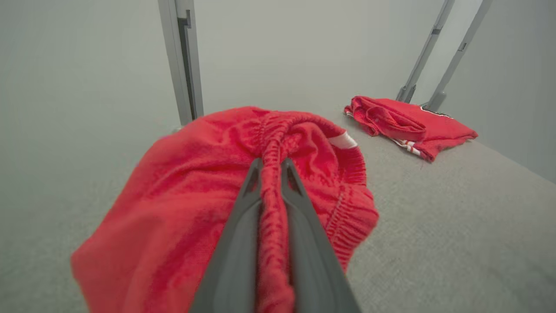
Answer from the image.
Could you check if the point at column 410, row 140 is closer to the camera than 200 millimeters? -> no
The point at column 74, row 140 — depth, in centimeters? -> 43.1 centimeters
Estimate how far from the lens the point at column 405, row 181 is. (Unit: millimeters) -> 274 millimeters
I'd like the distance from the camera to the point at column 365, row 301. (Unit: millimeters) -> 158 millimeters
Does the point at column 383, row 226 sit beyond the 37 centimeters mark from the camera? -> no
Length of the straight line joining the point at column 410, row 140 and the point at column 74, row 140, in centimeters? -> 64.8 centimeters
